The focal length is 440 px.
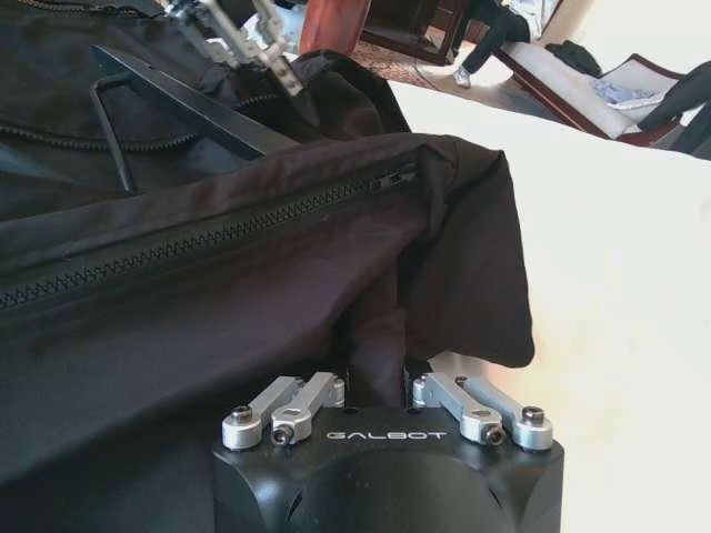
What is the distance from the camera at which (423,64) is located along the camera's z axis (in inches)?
127.44

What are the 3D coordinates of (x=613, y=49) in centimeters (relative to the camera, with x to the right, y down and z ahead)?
(203.9, -170.4, 333.8)

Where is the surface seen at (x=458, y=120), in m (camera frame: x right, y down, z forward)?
(0.147, -0.204, 0.594)

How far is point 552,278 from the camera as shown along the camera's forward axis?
388 millimetres

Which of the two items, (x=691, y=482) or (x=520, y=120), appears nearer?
(x=691, y=482)

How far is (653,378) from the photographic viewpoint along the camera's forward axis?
0.35 metres

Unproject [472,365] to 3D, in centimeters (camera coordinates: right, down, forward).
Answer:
(8.1, 6.4, 28.8)

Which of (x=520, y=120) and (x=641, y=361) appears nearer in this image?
(x=641, y=361)

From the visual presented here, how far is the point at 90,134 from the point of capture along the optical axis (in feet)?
0.98

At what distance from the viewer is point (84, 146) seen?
288 millimetres

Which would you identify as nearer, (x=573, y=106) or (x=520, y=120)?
(x=520, y=120)

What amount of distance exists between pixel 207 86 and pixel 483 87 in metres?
3.56

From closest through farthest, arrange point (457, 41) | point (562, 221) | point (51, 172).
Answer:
point (51, 172), point (562, 221), point (457, 41)

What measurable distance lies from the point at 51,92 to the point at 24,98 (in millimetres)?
19

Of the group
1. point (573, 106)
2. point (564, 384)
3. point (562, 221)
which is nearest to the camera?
point (564, 384)

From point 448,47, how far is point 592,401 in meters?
3.64

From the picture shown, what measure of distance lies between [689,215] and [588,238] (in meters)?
0.40

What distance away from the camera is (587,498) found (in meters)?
0.26

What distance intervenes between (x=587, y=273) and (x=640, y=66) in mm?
3559

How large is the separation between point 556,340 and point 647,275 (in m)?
0.21

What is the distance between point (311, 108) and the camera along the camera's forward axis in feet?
1.19

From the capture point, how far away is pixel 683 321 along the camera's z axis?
1.396 ft

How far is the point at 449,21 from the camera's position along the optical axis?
3351mm
